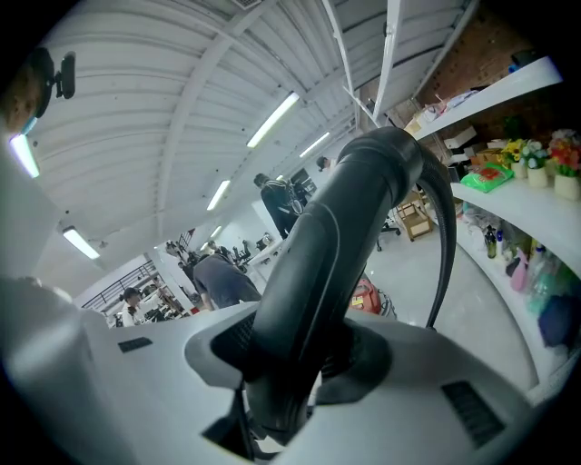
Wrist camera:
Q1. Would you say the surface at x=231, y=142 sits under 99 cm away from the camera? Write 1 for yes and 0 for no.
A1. 0

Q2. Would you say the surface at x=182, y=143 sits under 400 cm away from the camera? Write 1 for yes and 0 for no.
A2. 1

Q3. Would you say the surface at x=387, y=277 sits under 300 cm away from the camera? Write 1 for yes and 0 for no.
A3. 1

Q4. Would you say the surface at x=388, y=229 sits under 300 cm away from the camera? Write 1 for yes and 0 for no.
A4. 1

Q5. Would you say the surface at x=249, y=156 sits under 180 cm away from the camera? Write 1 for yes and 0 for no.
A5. 0

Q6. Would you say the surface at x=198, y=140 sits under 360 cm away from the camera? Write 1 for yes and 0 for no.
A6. 1

